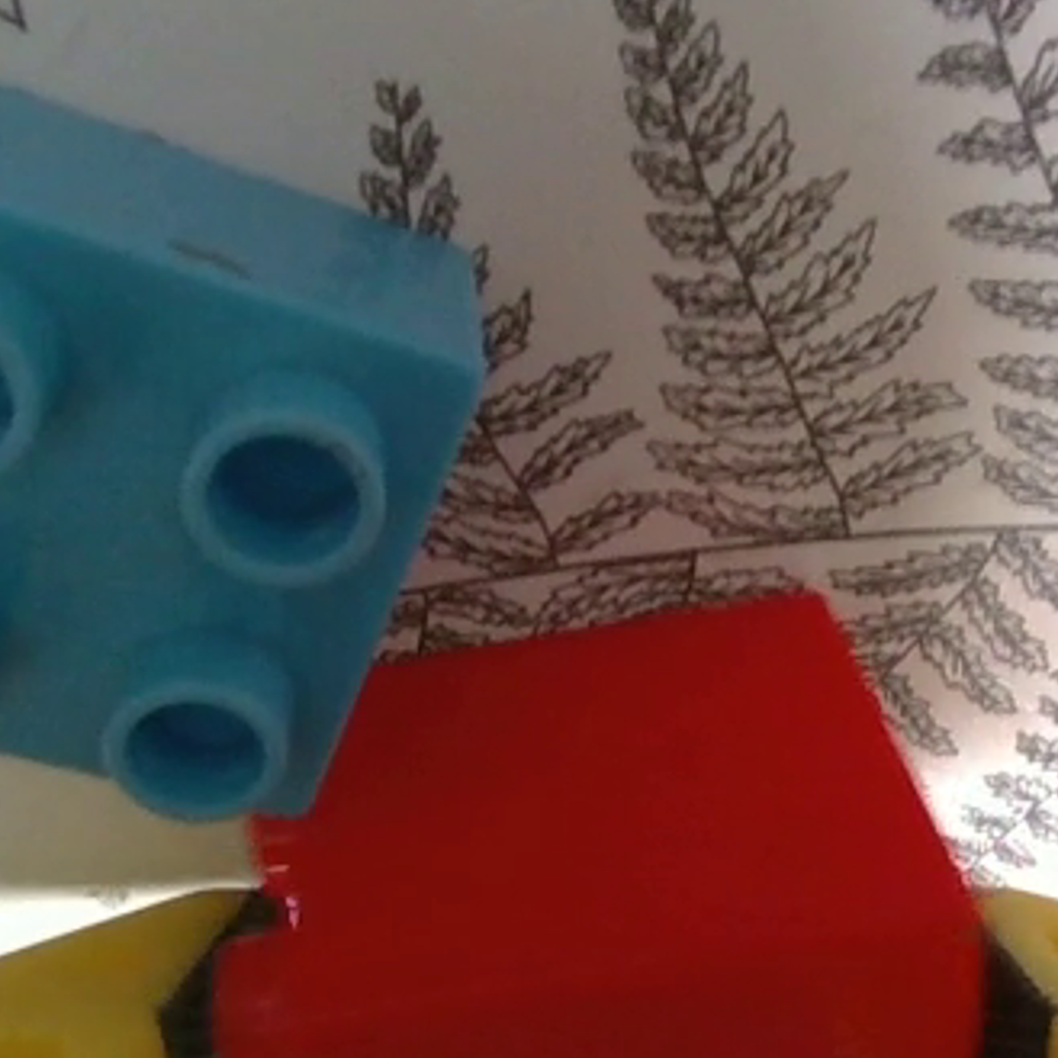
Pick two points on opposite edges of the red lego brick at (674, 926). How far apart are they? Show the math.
Actual size: about 4.0 cm
Edges: (287, 926), (979, 926)
Size in the image = 979 - 287 = 692 px
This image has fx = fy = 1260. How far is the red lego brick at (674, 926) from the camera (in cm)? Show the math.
Depth = focal length * actual size / size in the image = 1260 * 4.0 / 692 = 7.3 cm
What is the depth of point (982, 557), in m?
0.09
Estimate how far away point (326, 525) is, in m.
0.06
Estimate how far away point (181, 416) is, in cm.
6.1
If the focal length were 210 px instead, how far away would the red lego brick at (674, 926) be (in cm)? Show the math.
Depth = focal length * actual size / size in the image = 210 * 4.0 / 692 = 1.2 cm
